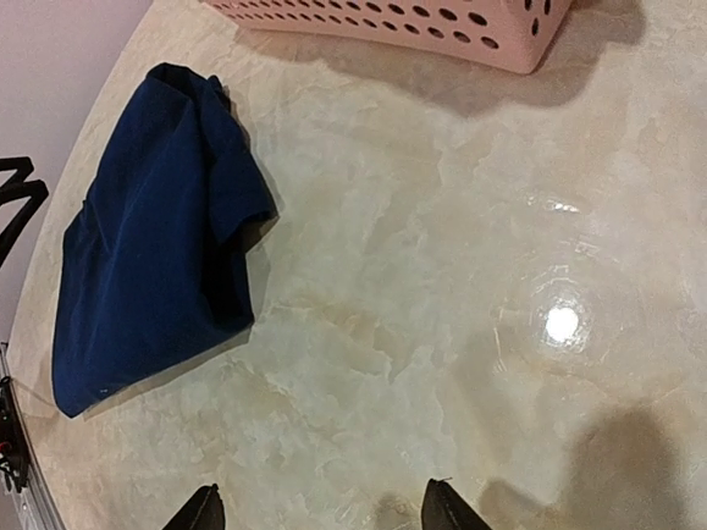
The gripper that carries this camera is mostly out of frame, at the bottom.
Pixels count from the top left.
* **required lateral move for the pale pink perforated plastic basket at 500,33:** right
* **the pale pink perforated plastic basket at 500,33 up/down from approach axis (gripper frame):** up by 0.12 m
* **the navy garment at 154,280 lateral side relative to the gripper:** left
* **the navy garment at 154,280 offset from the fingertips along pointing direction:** 0.14 m
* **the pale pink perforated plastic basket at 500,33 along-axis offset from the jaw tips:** 0.10 m
